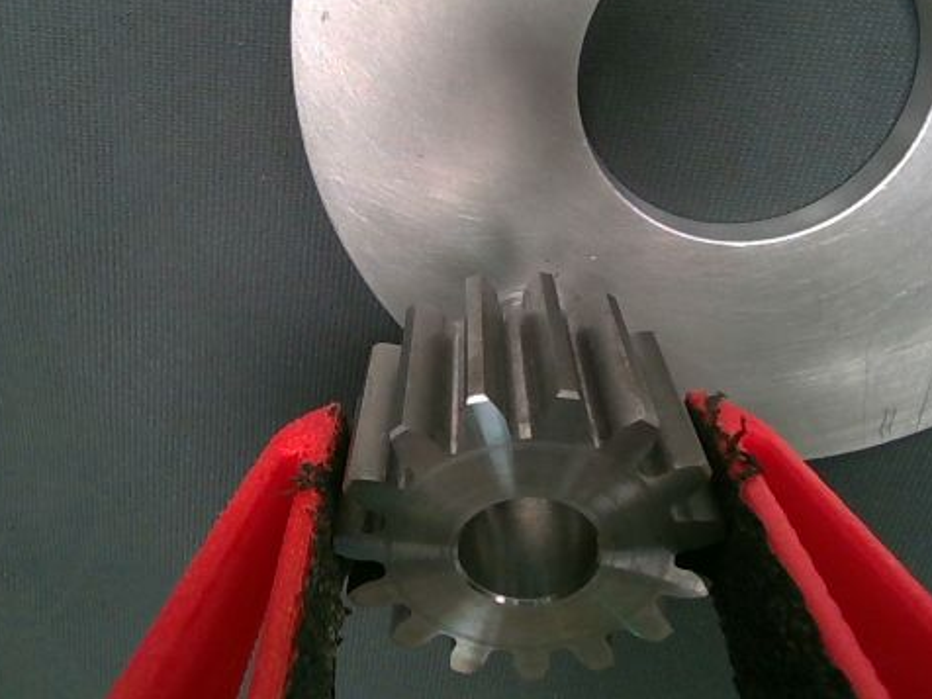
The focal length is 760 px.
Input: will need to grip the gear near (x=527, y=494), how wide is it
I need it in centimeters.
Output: 3.8 centimeters.
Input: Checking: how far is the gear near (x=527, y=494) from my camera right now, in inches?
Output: 3.0 inches.
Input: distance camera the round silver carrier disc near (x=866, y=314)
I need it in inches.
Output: 4.7 inches.
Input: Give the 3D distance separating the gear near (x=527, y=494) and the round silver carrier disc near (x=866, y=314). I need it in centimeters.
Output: 7.3 centimeters.
